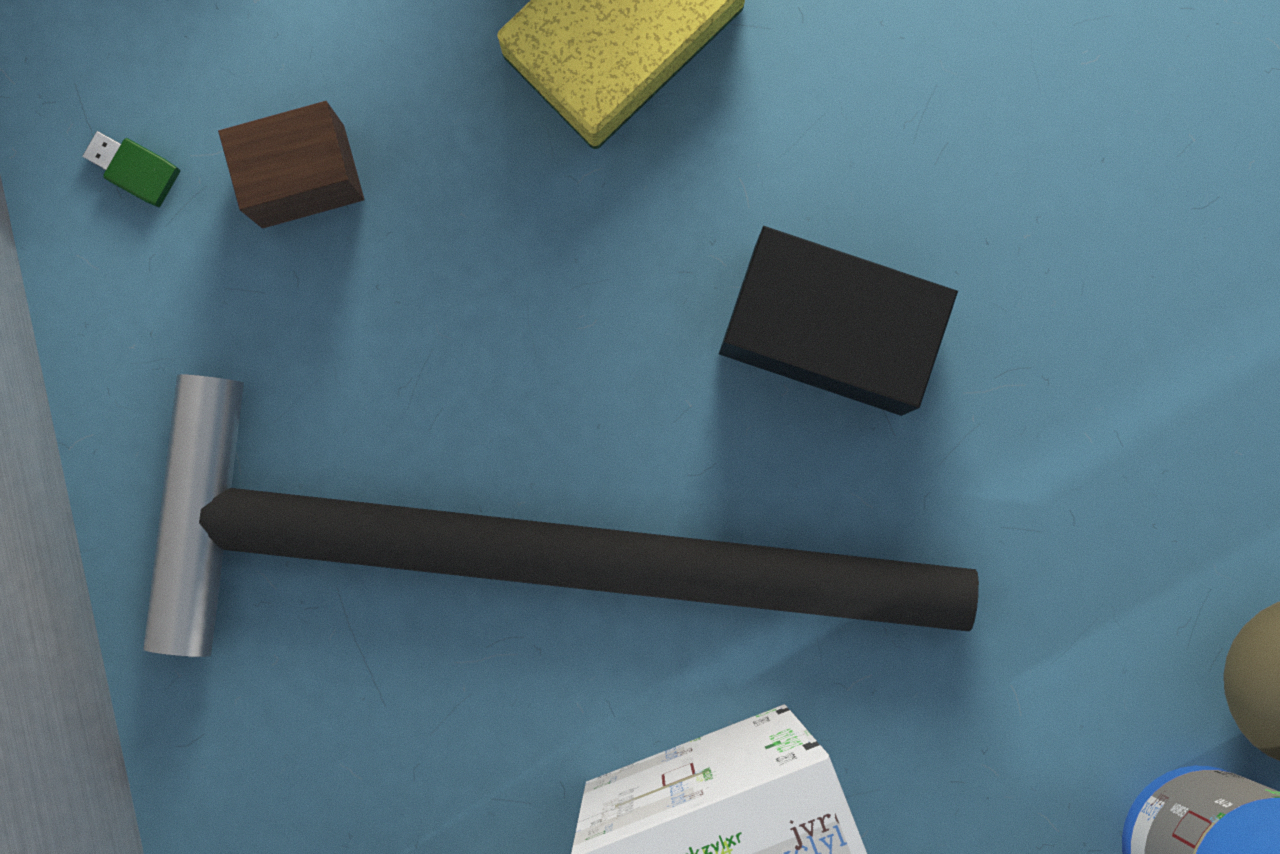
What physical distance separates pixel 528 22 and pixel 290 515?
216 mm

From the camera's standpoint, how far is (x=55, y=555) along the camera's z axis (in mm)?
774

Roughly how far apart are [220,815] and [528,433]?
198 millimetres

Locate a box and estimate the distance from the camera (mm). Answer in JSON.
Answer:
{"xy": [838, 322], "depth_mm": 760}

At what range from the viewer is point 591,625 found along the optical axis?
80.8 cm

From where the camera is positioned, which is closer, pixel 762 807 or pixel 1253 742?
pixel 762 807

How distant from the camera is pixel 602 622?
0.808 meters

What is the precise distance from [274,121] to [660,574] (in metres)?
0.231

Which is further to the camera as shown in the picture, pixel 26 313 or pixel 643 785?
pixel 26 313

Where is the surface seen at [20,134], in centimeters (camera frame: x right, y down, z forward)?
(-25.4, -12.0, 81.8)

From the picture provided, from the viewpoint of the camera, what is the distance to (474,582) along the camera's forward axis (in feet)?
2.653

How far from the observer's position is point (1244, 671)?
762mm

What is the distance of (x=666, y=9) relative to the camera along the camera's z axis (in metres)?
0.786

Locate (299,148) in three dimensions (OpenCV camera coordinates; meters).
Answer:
(-0.132, -0.108, 0.770)

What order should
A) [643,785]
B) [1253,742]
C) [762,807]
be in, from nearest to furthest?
[762,807], [643,785], [1253,742]

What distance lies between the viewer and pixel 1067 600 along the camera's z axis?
809 millimetres

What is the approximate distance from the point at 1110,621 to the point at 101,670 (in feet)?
1.338

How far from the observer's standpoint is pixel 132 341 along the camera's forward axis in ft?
2.670

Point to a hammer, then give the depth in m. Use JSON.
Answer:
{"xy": [485, 547], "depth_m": 0.784}
